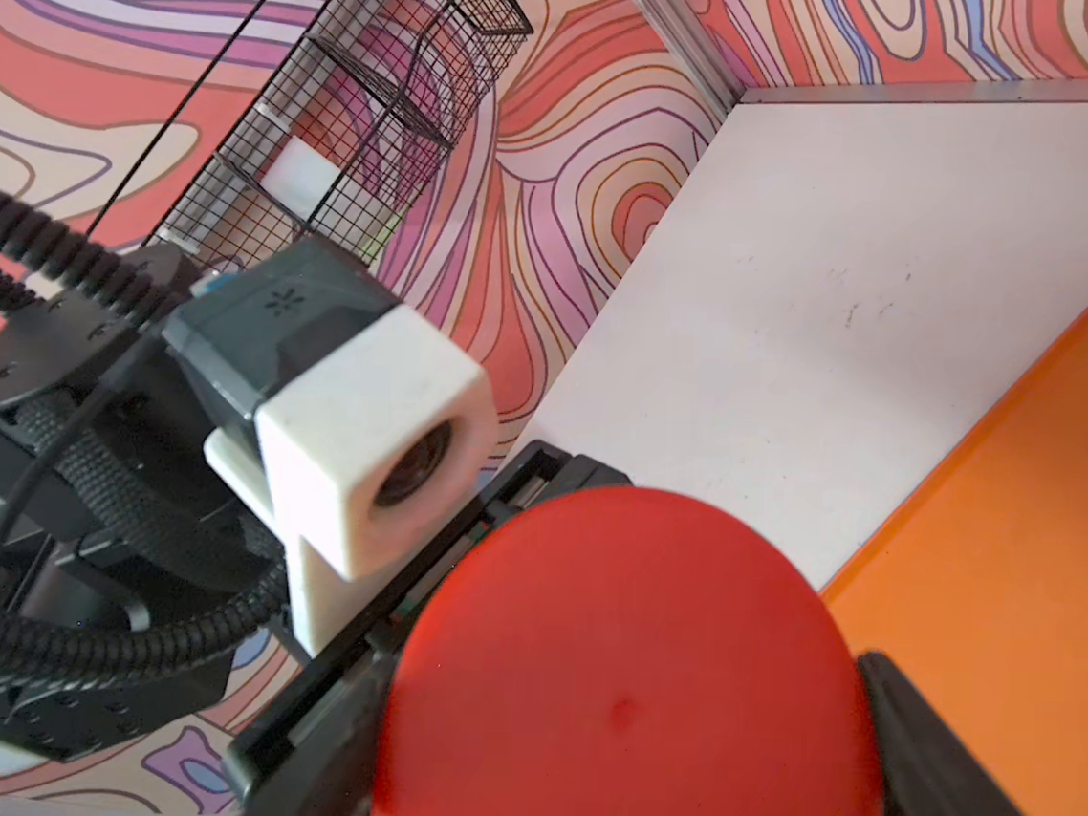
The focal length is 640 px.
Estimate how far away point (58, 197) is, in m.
0.54
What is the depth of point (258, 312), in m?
0.11
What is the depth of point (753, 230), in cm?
66.4
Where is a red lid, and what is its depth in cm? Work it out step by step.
Pixel: (624, 739)
Opposite edges: (390, 694), (863, 694)
Apparent size = 863 - 390 = 473 px
True size: about 5.7 cm
Distance from the camera = focal length * true size / apparent size = 640 * 5.7 / 473 = 7.7 cm
